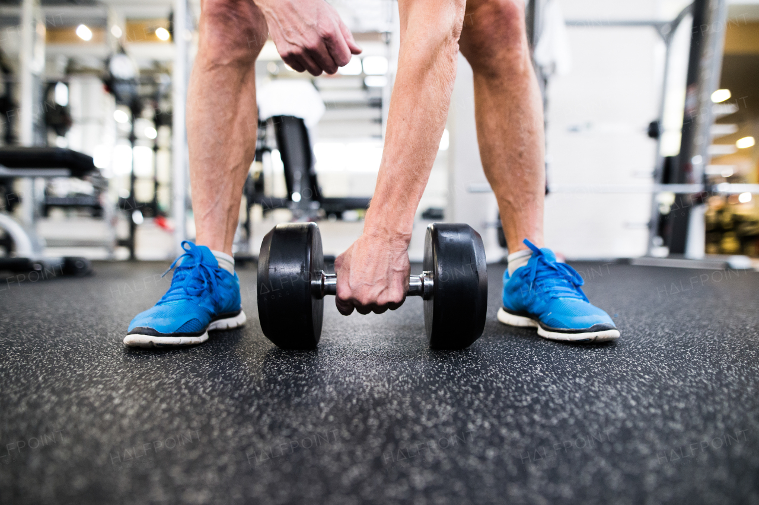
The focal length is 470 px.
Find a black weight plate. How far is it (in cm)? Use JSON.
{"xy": [290, 285], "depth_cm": 61.0}
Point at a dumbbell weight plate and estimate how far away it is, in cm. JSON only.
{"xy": [455, 285], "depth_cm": 61.5}
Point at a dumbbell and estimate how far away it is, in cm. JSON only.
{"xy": [309, 287], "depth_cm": 61.5}
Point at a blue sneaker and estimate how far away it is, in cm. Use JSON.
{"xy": [190, 304], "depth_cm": 71.9}
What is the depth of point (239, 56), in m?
0.812
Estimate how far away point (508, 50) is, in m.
0.796
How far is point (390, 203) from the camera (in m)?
0.629
